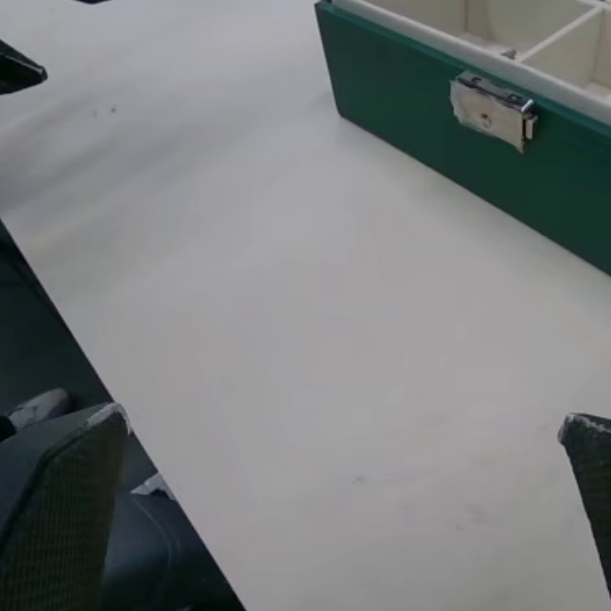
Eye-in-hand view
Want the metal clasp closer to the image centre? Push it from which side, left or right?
right

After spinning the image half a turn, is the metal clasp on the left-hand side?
yes

